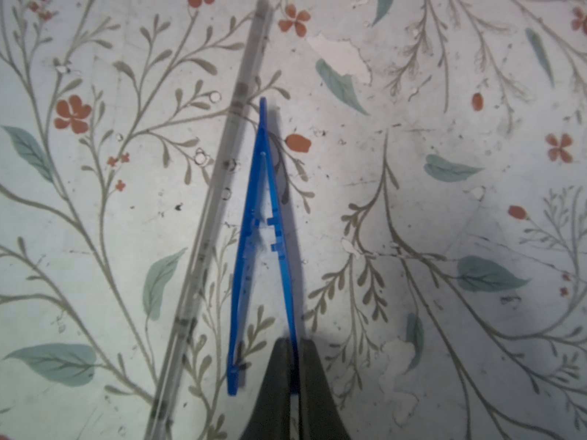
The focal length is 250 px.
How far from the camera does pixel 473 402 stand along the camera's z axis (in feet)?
0.33

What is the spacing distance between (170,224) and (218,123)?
0.04 metres

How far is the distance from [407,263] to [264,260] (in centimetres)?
6.0

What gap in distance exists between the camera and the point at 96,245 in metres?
0.10

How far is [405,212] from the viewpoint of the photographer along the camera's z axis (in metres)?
0.11

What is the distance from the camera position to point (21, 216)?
101 millimetres

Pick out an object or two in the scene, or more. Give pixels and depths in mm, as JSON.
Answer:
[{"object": "thin white stick", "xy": [212, 213], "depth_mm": 103}]

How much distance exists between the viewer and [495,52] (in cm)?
11.3

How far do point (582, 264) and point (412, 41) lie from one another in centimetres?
11.9

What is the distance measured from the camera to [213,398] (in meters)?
0.10

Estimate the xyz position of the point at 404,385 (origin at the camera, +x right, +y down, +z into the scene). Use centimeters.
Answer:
(4.5, 6.2, 10.1)

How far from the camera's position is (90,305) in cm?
9.9

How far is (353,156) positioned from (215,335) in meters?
0.09

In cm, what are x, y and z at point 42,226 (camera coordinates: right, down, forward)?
(-10.2, 0.2, 10.1)

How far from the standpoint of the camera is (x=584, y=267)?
10.7 cm
